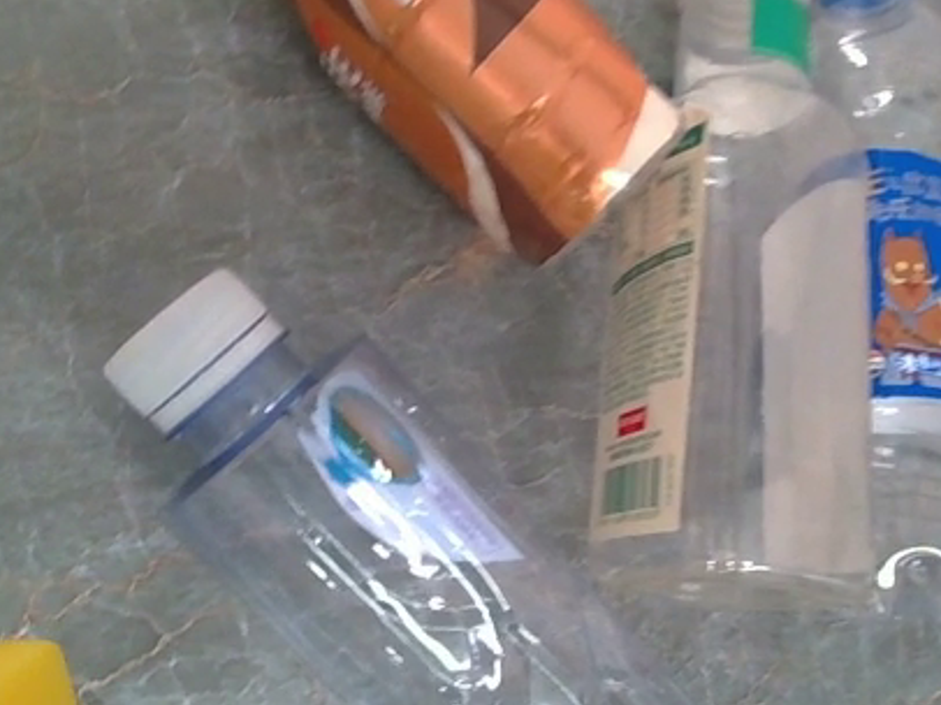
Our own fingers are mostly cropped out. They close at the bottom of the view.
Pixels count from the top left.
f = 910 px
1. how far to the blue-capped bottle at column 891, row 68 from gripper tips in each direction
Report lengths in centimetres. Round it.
right by 12 centimetres, up by 3 centimetres, forward by 23 centimetres
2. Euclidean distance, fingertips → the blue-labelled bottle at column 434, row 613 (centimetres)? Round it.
9 centimetres
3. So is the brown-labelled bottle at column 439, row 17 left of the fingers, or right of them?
left
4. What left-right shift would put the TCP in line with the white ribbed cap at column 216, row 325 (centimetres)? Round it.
left by 6 centimetres
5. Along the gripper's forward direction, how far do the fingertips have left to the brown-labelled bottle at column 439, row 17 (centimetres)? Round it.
14 centimetres
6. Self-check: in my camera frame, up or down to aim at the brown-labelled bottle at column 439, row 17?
up
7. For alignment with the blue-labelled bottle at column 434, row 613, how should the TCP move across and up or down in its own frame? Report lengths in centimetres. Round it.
left by 2 centimetres, down by 5 centimetres
